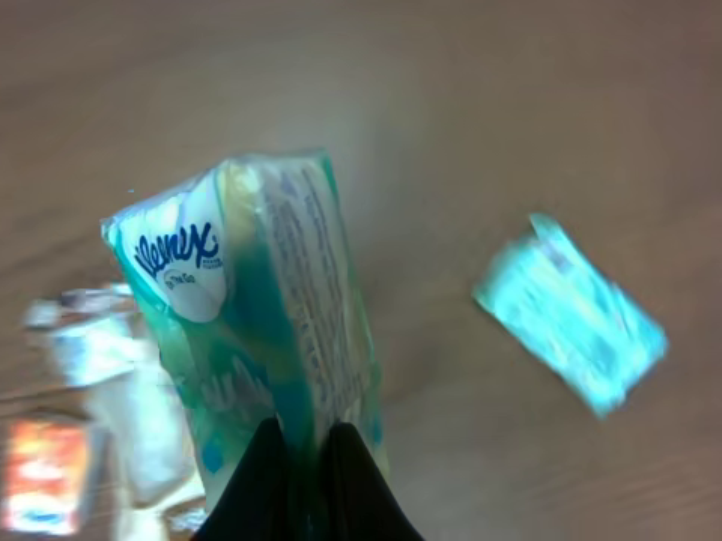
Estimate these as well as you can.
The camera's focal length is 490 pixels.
[INFO] true distance the point at 334,471 to the point at 372,87: 32.2 centimeters
[INFO] the point at 679,326 z distance from camera: 37.9 centimeters
[INFO] distance camera to the point at 109,65: 33.4 centimeters
